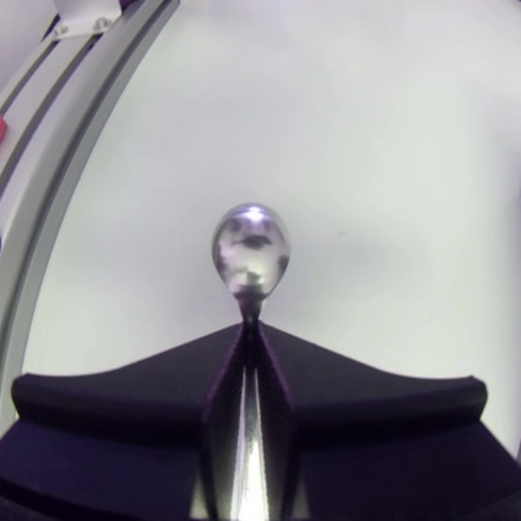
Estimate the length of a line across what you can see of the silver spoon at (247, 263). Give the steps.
True span ≈ 2.5 cm
Edge pixels: (220, 277), (288, 243)
Span in the image = √((288 - 220)² + (277 - 243)²) = 76 px
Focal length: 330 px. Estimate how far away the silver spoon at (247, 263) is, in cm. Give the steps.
Distance = focal length × true span / span in the image = 330 × 2.5 / 76 = 10.9 cm
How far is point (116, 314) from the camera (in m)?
0.145
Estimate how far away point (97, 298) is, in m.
0.148
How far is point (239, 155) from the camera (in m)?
0.181
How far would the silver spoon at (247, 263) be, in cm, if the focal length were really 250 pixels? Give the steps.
Distance = focal length × true span / span in the image = 250 × 2.5 / 76 = 8.2 cm
